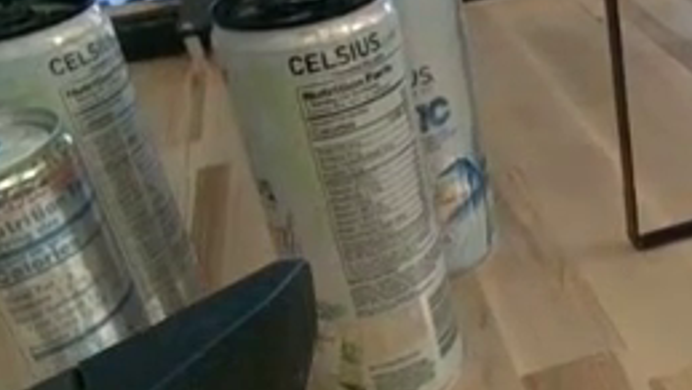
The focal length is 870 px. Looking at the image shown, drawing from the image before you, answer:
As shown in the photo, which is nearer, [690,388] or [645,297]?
[690,388]

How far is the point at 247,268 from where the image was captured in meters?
0.45

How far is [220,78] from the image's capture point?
0.68 m

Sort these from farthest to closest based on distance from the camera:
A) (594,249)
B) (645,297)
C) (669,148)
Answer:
(669,148), (594,249), (645,297)

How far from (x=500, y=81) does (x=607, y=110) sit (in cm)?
9.0

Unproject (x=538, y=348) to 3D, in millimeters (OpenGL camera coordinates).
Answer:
(77, -62, -343)

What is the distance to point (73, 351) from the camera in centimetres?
28.8

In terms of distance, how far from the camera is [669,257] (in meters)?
0.37

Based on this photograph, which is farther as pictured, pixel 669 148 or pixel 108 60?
pixel 669 148

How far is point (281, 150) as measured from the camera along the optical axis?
0.28m

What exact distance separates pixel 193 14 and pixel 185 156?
0.708ft

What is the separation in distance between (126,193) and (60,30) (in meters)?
0.06

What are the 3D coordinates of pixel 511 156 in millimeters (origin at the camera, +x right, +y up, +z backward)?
(94, 22, -484)

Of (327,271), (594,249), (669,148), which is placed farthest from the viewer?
(669,148)

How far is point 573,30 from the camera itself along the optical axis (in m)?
0.63

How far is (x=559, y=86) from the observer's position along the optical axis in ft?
1.81

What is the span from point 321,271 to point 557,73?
12.81 inches

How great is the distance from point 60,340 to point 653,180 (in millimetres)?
281

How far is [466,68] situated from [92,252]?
0.16 metres

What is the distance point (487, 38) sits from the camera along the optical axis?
25.53 inches

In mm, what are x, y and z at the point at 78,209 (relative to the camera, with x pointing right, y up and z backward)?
(-75, -4, -281)

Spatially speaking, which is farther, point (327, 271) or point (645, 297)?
point (645, 297)

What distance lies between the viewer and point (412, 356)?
31.9 centimetres
